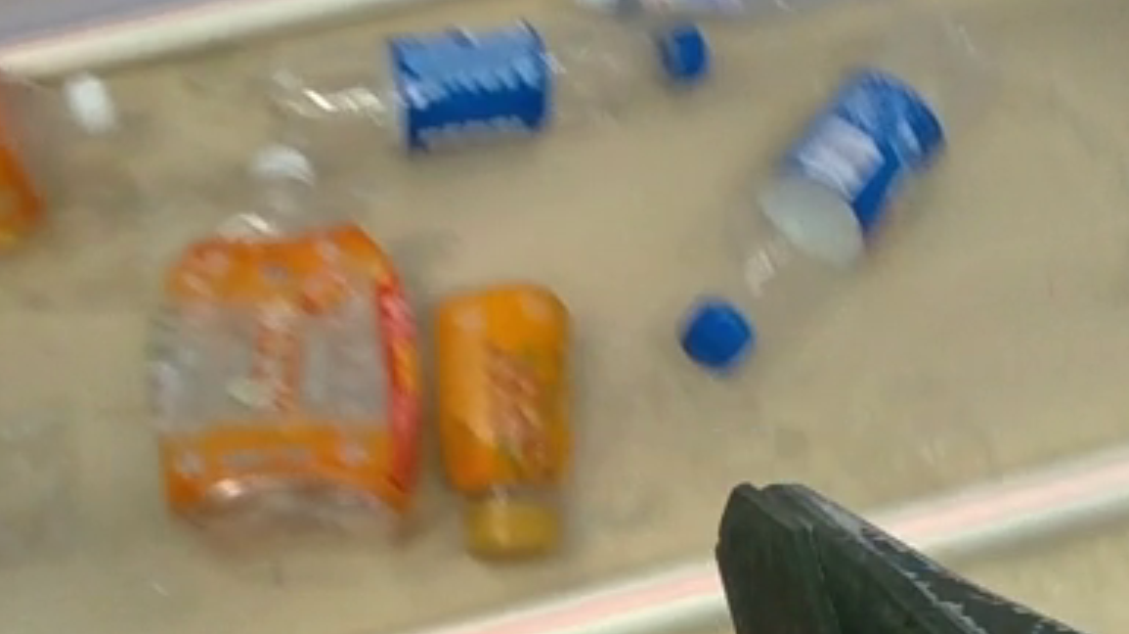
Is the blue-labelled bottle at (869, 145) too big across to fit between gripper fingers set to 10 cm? No.
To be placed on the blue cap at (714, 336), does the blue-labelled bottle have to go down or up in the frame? Down.
